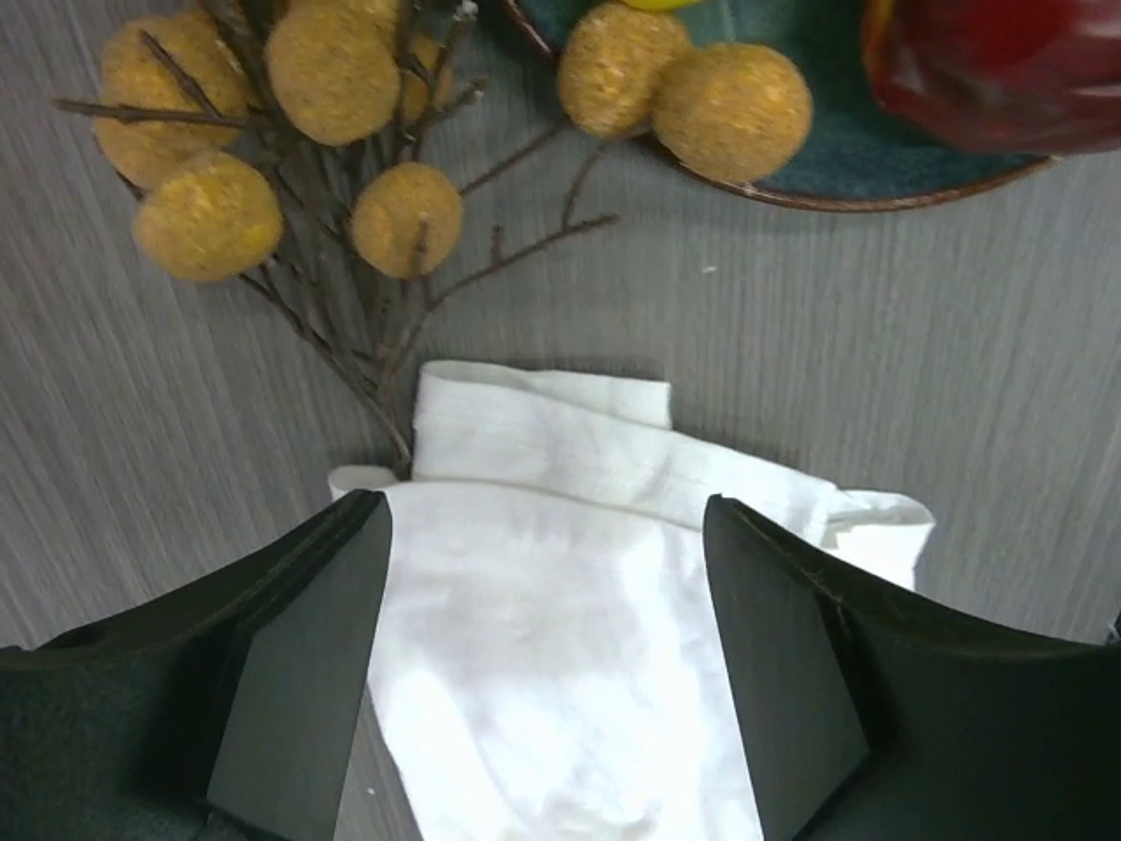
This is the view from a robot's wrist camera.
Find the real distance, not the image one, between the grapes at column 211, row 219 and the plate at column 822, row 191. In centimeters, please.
14

